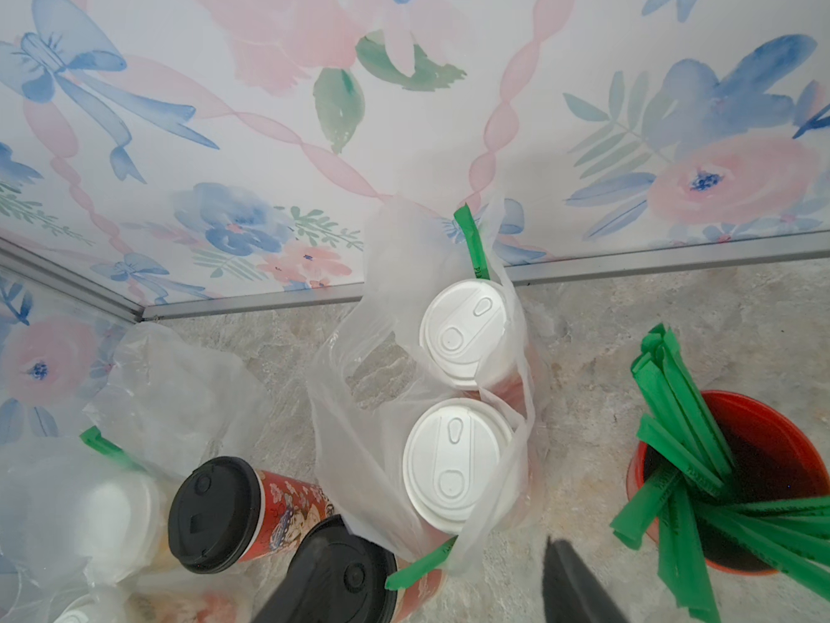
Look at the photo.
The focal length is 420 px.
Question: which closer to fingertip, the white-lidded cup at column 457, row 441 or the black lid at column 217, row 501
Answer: the white-lidded cup

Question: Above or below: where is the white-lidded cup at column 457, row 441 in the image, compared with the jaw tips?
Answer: above

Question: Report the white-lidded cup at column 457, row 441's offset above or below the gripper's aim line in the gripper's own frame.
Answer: 0.120 m down

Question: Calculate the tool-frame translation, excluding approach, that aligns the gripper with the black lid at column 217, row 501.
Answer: 0.196 m left, 0.196 m down

